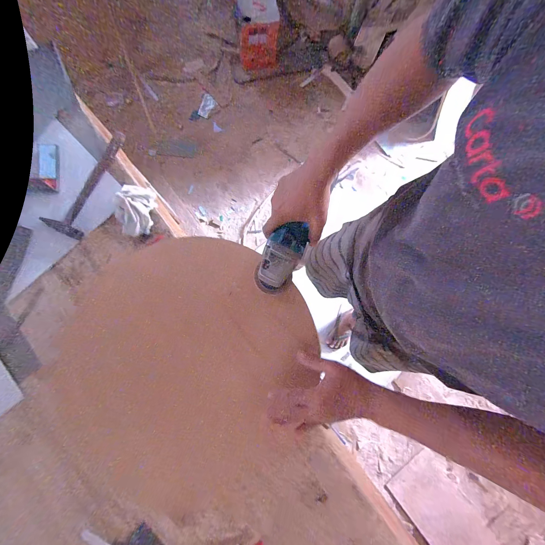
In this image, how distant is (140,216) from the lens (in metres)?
0.550

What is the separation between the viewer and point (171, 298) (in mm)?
546

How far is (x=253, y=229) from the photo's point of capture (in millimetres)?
1398

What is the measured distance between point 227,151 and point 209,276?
129.0cm

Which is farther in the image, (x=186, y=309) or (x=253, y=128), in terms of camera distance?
(x=253, y=128)

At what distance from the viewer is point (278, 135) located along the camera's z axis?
1.532m

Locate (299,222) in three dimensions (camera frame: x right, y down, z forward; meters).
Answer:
(0.045, -0.084, 0.415)

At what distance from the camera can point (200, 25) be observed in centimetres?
132.1

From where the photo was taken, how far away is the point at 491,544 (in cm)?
108.6

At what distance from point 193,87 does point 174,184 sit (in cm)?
61.4

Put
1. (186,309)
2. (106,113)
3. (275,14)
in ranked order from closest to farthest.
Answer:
1. (186,309)
2. (275,14)
3. (106,113)

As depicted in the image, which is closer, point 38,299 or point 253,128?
point 38,299

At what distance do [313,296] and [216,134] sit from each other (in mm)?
1186

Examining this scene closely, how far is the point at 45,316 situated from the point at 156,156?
1158mm

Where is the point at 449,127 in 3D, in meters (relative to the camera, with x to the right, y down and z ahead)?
(0.988, -0.807, 1.370)

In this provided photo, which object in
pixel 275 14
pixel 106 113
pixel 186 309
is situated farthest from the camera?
pixel 106 113

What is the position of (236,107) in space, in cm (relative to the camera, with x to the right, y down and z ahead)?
(-22.3, -103.3, 153.7)

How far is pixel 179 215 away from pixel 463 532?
2.052m

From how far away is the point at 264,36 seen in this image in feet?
4.424

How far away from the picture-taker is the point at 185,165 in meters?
1.478

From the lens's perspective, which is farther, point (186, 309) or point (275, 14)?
point (275, 14)

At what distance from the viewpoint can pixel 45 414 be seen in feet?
1.690

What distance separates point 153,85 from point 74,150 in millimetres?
1173
